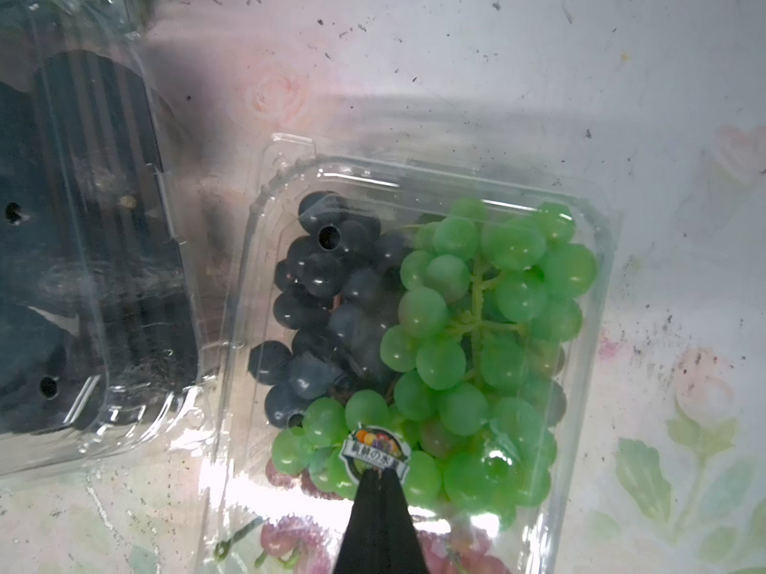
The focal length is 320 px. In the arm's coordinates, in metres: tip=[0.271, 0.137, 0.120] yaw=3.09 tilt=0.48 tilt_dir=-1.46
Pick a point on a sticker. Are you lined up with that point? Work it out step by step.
Sticker: at (377, 449)
Going straight down, the gripper lands at: (378, 453)
Offset right in the picture ≈ -0.001 m
Offset up in the picture ≈ 0.001 m
Picture right, in the arm's axes = (cos(yaw), sin(yaw)) = (cos(3.09), sin(3.09)) = (-0.999, 0.052)
Picture up, in the arm's axes = (-sin(yaw), cos(yaw)) = (-0.052, -0.999)
Move = offset right × picture right + offset up × picture up = -0.001 × (-0.999, 0.052) + 0.001 × (-0.052, -0.999) = (0.001, -0.001) m
Goal = tip + move = (0.271, 0.137) + (0.001, -0.001) = (0.272, 0.136) m
Length of the move = √(0.001² + (-0.001)²) = 0.001 m
Lined up (within 0.02 m)? 0.001 < 0.02, so yes
